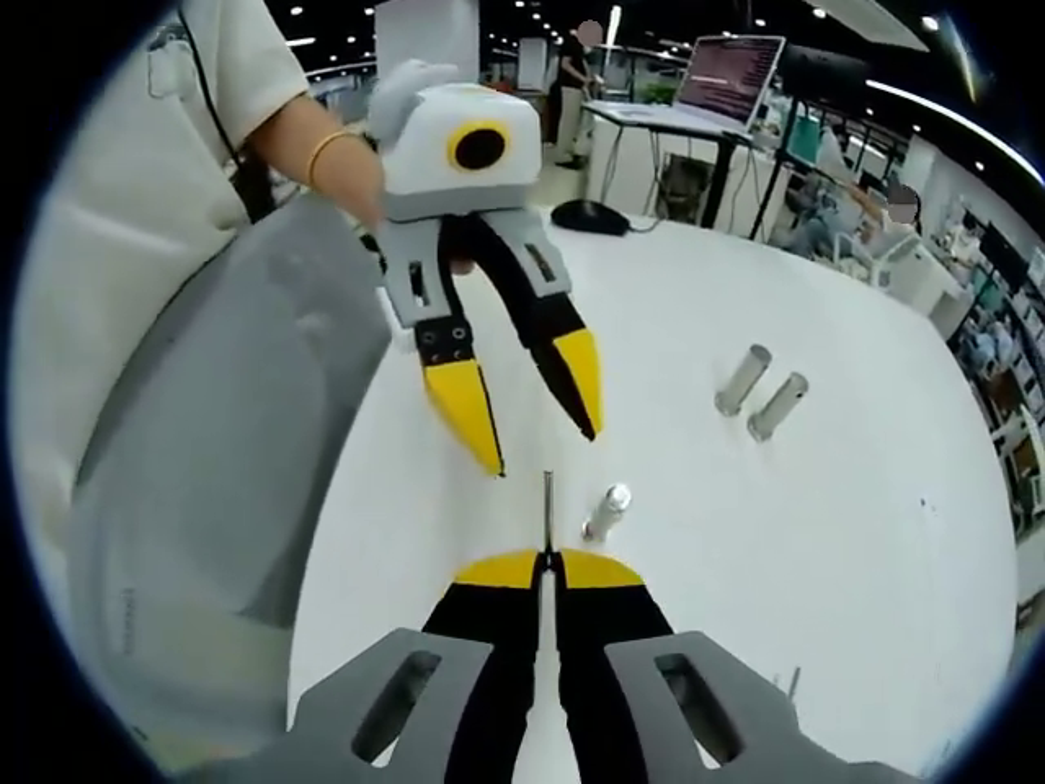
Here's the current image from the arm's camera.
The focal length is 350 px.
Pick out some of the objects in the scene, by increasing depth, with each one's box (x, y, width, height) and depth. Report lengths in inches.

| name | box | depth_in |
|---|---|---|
| silver metal cylinder | [581, 483, 51, 59] | 5.9 |
| silver metal cylinder | [748, 374, 60, 69] | 9.1 |
| silver metal cylinder | [715, 345, 57, 71] | 9.7 |
| black computer mouse | [550, 199, 80, 38] | 16.7 |

